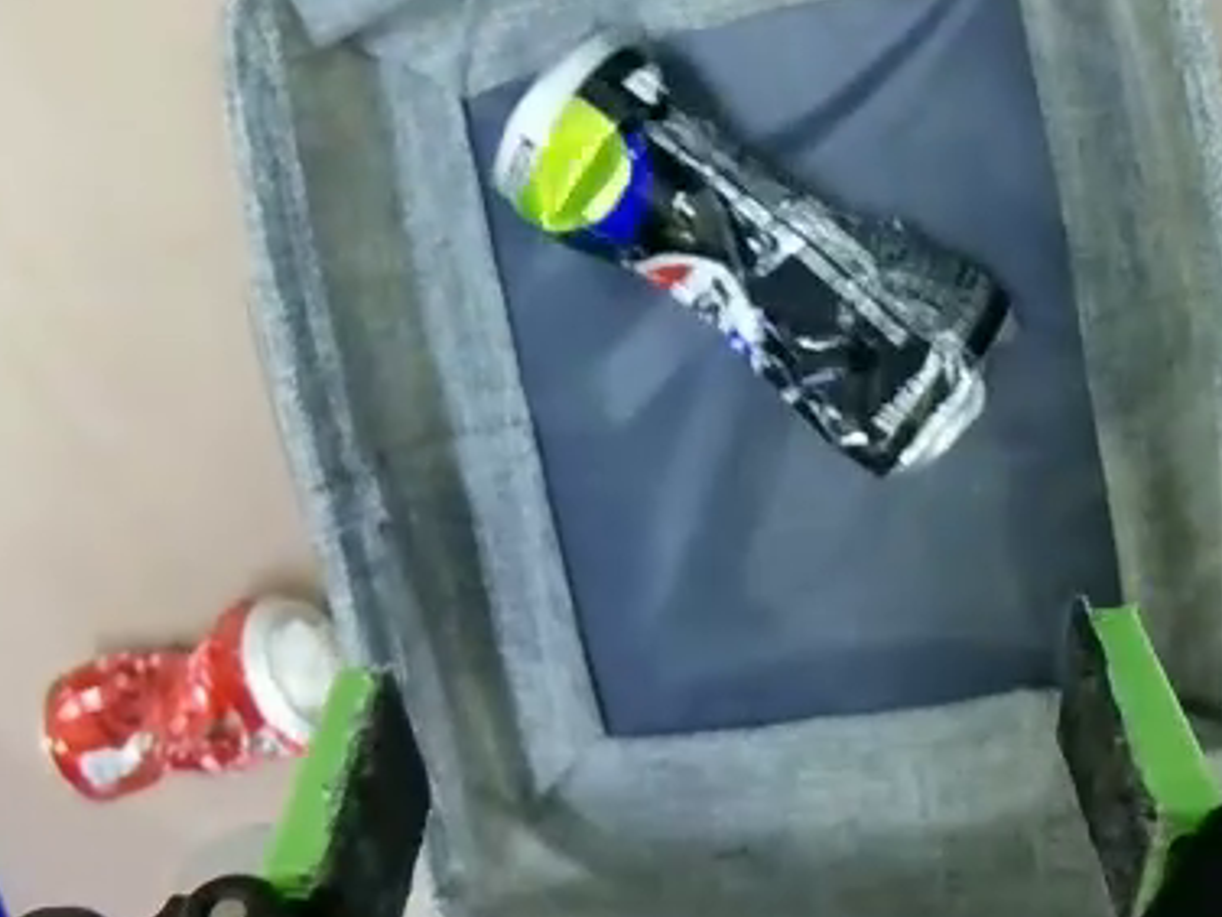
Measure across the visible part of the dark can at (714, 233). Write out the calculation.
True size ~ 13.2 cm
Endpoints: (515, 107), (982, 403)
Apparent size = sqrt((982 - 515)**2 + (403 - 107)**2) = 553 px
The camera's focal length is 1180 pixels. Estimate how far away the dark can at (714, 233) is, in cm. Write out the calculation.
Depth = focal length * true size / apparent size = 1180 * 13.2 / 553 = 28.2 cm
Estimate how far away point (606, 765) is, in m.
0.350
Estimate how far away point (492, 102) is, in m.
0.333
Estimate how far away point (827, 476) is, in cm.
32.7
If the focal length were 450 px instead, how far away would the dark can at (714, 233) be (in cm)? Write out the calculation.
Depth = focal length * true size / apparent size = 450 * 13.2 / 553 = 10.7 cm
